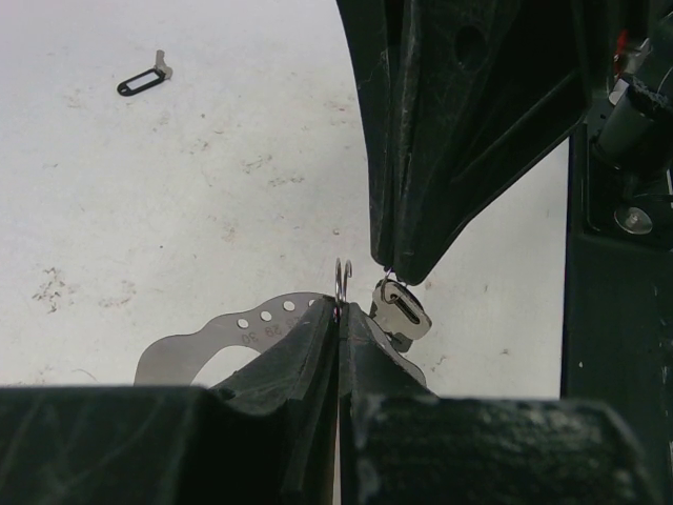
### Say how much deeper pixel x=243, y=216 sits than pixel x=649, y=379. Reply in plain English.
Approximately 2.9 inches.

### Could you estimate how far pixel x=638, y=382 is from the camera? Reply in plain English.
About 11.3 inches from the camera.

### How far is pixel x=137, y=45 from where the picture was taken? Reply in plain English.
Depth: 19.6 inches.

